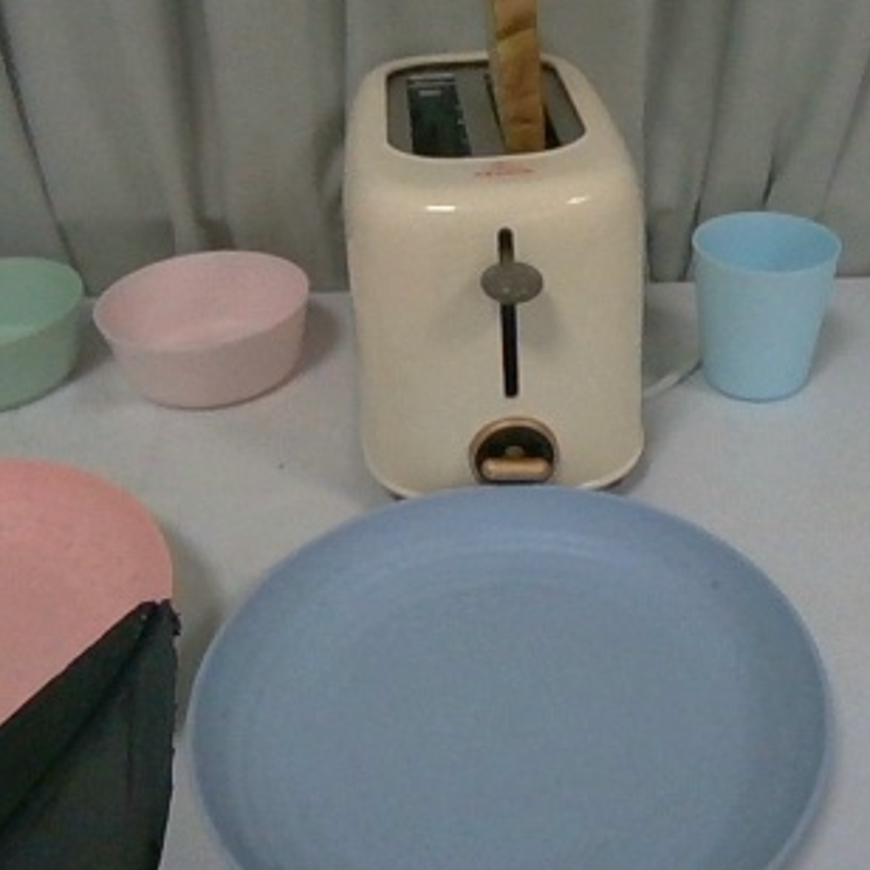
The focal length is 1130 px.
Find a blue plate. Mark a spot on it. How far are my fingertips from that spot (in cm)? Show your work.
Where the fingertips would meet: at (586, 608), depth ≈ 10.0 cm
Blue plate: at (512, 724), depth ≈ 41.3 cm
Forward = object depth - fingertip depth = 41.3 - 10.0 = 31.3 cm
Right of the fingertips ≈ -0.3 cm
Down from the fingertips ≈ 11.3 cm
Straight-line distance = √(forward² + right² + down²) = √(31.3² + (-0.3)² + 11.3²) = 33.3 cm
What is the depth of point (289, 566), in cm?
45.8
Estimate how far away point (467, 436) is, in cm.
49.5
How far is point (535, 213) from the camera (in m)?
0.458
